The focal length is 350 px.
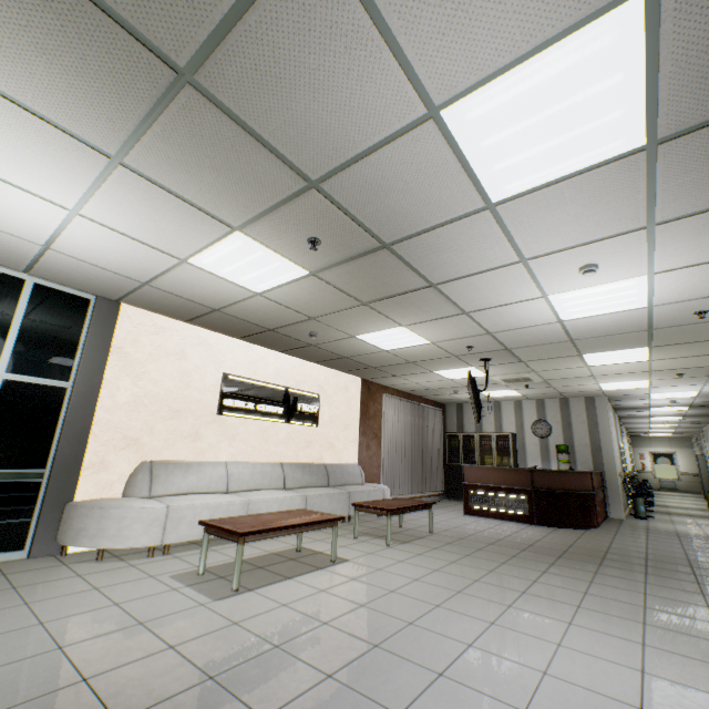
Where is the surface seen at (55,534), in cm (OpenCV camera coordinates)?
(-359, 217, 427)

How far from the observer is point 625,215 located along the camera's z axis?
113 inches

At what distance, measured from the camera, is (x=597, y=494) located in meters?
8.72

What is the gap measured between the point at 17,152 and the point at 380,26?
8.78 ft

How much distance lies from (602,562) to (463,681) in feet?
13.7

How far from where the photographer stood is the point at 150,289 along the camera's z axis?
184 inches

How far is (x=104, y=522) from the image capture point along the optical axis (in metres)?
4.13

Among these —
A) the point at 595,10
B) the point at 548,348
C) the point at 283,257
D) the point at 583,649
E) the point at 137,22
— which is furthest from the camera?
the point at 548,348

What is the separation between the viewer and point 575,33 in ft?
5.53

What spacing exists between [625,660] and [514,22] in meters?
4.00

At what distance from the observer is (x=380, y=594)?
11.5 ft

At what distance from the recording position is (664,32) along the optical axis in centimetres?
166

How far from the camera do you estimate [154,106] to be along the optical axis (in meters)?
2.16

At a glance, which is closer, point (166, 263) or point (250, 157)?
point (250, 157)

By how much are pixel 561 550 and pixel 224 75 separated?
23.6 ft

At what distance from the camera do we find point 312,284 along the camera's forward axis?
14.1 feet

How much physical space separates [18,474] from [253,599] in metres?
3.25

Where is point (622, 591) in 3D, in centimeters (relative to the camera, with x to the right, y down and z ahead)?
(297, 263, 394)

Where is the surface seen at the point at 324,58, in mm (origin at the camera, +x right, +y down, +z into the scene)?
(-158, -1536, 1837)

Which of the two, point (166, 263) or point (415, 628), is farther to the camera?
point (166, 263)

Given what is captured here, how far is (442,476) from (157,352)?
9998mm

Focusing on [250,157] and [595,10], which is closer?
[595,10]

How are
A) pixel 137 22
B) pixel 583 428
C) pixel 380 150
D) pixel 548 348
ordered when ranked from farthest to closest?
1. pixel 583 428
2. pixel 548 348
3. pixel 380 150
4. pixel 137 22
